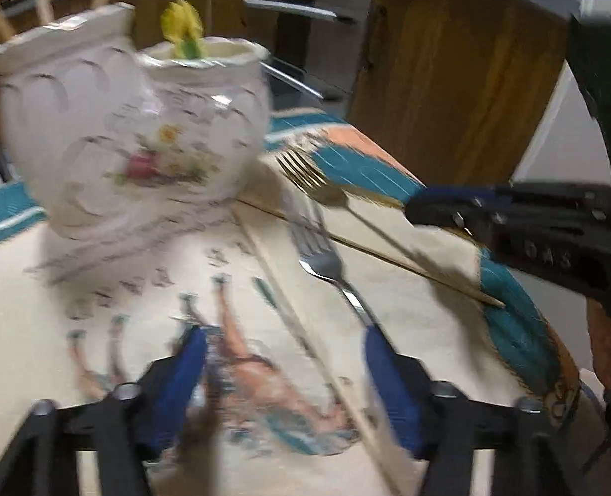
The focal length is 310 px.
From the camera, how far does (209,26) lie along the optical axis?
45.08 inches

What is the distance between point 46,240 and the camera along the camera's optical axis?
0.150 meters

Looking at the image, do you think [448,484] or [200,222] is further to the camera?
[200,222]

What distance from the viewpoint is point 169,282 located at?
0.497 feet

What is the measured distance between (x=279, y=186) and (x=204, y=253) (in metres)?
0.083

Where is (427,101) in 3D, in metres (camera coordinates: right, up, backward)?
(0.229, 0.268, -0.488)

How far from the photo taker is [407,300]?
0.556 feet

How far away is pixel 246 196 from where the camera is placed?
0.209m

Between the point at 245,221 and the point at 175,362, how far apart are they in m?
0.121

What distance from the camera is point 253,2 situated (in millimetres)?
732

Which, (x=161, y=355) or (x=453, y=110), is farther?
(x=453, y=110)

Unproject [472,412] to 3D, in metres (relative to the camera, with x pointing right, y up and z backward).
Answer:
(0.045, -0.042, -0.064)

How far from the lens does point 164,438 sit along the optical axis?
0.061 meters

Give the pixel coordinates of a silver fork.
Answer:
(327,263)

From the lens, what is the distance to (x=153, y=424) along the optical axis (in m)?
0.059

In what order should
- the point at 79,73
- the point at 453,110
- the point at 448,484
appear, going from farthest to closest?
the point at 453,110
the point at 79,73
the point at 448,484

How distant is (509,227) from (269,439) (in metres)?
0.126

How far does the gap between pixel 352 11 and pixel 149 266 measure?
679 mm
